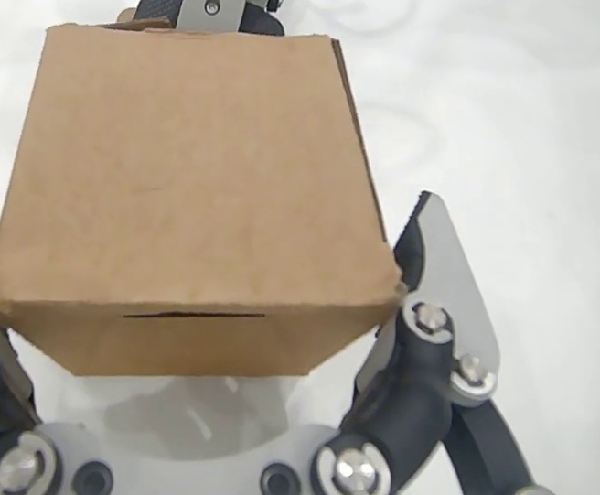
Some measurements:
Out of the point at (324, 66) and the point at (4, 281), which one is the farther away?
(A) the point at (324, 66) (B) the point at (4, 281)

A

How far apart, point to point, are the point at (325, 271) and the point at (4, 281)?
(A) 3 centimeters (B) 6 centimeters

B

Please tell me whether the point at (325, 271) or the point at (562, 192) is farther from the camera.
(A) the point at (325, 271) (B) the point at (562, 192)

B

